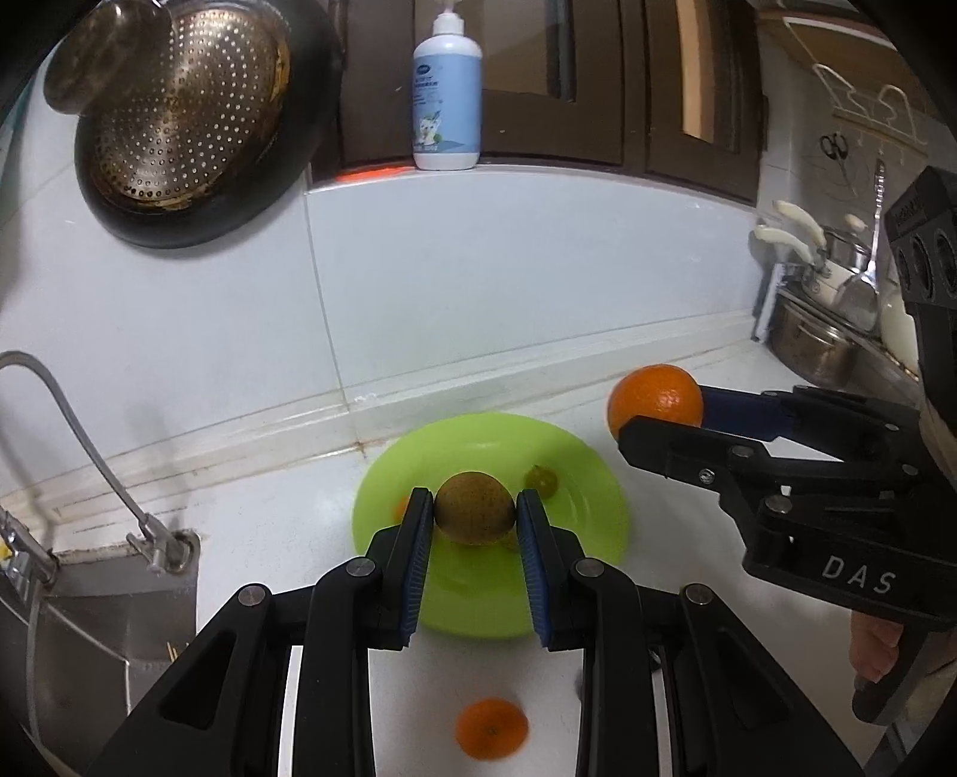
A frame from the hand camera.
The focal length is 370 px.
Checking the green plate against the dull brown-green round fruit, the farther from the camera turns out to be the green plate.
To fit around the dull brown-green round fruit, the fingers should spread 2.6 cm.
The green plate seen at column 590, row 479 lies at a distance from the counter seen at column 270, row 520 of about 28.5 cm.
